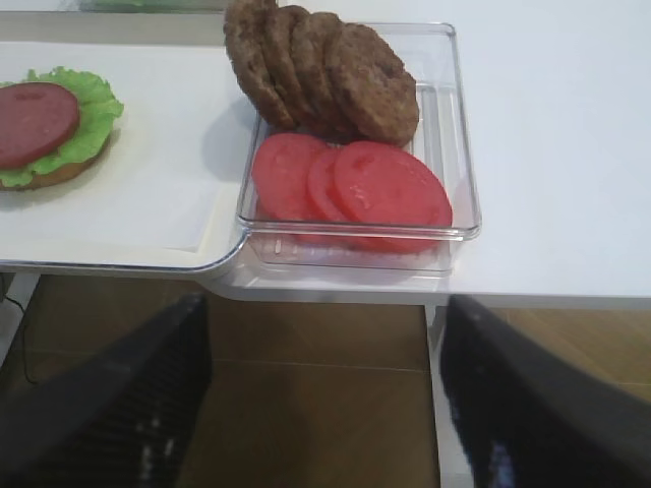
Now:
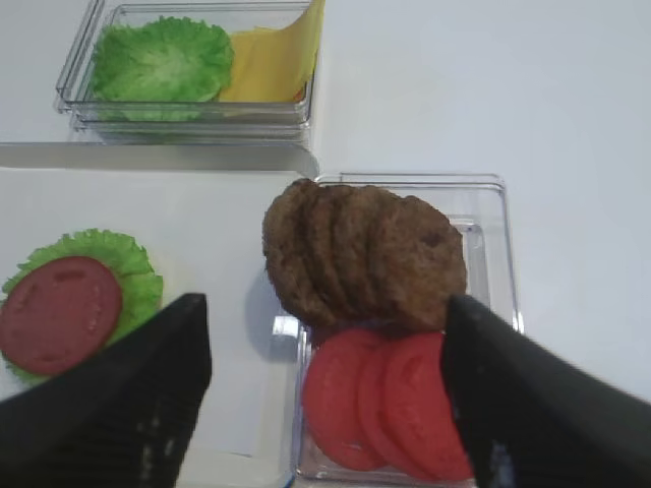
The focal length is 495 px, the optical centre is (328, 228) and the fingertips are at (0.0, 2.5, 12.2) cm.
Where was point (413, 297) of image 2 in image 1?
[365, 95]
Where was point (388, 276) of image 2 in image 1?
[342, 65]
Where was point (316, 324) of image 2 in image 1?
[270, 115]
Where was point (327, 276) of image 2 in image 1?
[283, 63]
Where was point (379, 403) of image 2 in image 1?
[330, 183]
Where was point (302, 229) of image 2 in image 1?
[262, 22]
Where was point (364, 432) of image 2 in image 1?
[313, 201]
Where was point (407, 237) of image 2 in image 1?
[363, 51]
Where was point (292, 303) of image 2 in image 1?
[249, 77]
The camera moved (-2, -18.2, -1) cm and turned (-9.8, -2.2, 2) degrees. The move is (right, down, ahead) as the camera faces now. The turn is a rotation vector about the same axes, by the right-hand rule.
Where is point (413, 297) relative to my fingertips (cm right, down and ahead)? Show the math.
In image 1: (365, 95)
Lens distortion: small
Corrected for the turn = (365, 95) rotated by (9.8, 2.2, -2) degrees = (381, -3)
Disparity in y = -3 - 297 = -300 px
Pixels from centre = -3 - 228 = -231 px
Depth = (focal length * move down - pixels from centre * move ahead) / disparity = (495 * (-18.2) - (-231) * (-1)) / (-300) = (-9009 - 231) / (-300) = -9240 / (-300) = 30.8 cm
Right of the camera = (x - centre x) * depth / focal length = (413 - 328) * 30.8 / 495 = 5.3 cm
Down from the camera = (y - centre y) * depth / focal length = (297 - 228) * 30.8 / 495 = 4.3 cm
From the fingertips = (right, down, depth) - fingertips = (5.3, 4.3, 30.8) - (0.0, 2.5, 12.2) = (5.3, 1.8, 18.6) cm
Would closing now pinch that exact spot? no
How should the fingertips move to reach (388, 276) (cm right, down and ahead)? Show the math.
In image 1: (342, 65)
Lens distortion: small
Corrected for the turn = (342, 65) rotated by (9.8, 2.2, -2) degrees = (355, -37)
Disparity in y = -37 - 276 = -313 px
Pixels from centre = -37 - 228 = -265 px
Depth = (focal length * move down - pixels from centre * move ahead) / disparity = (495 * (-18.2) - (-265) * (-1)) / (-313) = (-9009 - 265) / (-313) = -9274 / (-313) = 29.6 cm
Right of the camera = (x - centre x) * depth / focal length = (388 - 328) * 29.6 / 495 = 3.6 cm
Down from the camera = (y - centre y) * depth / focal length = (276 - 228) * 29.6 / 495 = 2.9 cm
From the fingertips = (right, down, depth) - fingertips = (3.6, 2.9, 29.6) - (0.0, 2.5, 12.2) = (3.6, 0.4, 17.4) cm
Would closing now pinch that exact spot? no
